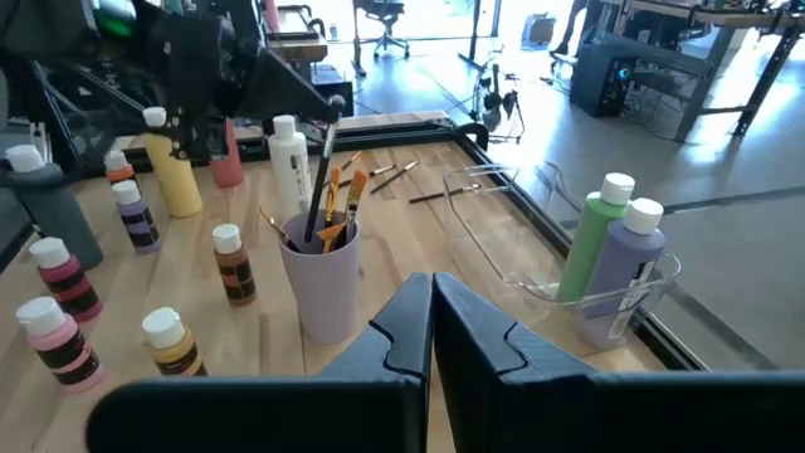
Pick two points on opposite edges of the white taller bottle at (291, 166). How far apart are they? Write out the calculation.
Real span ≈ 4.6 cm
Edges: (273, 169), (307, 164)
Apparent span = √((307 - 273)² + (169 - 164)²) = 34 px
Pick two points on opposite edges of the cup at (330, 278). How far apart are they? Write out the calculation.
Real span ≈ 6.8 cm
Edges: (288, 278), (359, 278)
Apparent span = 359 - 288 = 71 px
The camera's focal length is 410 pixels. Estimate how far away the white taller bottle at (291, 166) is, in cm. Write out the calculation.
Depth = focal length · real span / apparent span = 410 · 4.6 / 34 = 55.5 cm
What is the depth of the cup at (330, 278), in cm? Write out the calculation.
Depth = focal length · real span / apparent span = 410 · 6.8 / 71 = 39.3 cm
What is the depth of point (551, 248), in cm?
57.9
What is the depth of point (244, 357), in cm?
42.0
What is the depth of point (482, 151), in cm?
80.7
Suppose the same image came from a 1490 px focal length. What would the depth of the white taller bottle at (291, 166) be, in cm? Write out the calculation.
Depth = focal length · real span / apparent span = 1490 · 4.6 / 34 = 201.6 cm
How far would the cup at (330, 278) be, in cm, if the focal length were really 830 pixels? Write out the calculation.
Depth = focal length · real span / apparent span = 830 · 6.8 / 71 = 79.5 cm
